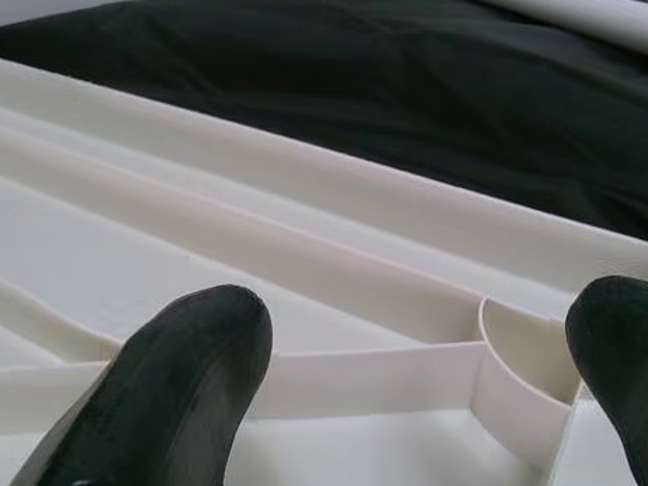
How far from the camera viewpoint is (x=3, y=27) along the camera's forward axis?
37.3cm

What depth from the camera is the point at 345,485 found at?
0.145 metres

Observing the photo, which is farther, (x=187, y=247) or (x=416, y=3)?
(x=416, y=3)

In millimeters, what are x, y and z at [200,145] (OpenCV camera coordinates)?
(-52, -41, 250)

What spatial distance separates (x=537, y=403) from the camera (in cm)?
14.7

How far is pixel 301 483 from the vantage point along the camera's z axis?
14.6cm

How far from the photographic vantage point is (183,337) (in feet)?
0.252

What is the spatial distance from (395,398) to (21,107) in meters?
0.238

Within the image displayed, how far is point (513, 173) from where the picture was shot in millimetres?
266

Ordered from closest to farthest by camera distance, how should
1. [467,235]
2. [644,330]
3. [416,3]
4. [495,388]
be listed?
[644,330], [495,388], [467,235], [416,3]

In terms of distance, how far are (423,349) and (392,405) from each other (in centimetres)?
1.9

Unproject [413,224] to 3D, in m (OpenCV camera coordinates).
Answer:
(0.034, -0.007, 0.215)

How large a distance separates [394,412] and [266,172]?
11.9 cm

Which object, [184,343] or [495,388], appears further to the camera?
[495,388]

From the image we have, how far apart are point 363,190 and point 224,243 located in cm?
5.6

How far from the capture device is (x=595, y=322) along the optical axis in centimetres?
8.9

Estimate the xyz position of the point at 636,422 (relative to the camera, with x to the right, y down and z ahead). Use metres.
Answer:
(0.044, 0.026, 0.076)

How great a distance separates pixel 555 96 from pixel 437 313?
18.9cm

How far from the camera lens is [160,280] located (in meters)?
0.207

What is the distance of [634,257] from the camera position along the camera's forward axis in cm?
17.3

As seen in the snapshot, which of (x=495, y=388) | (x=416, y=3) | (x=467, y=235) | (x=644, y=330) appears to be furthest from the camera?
(x=416, y=3)

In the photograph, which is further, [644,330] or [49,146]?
[49,146]

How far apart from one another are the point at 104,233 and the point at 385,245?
0.109 m
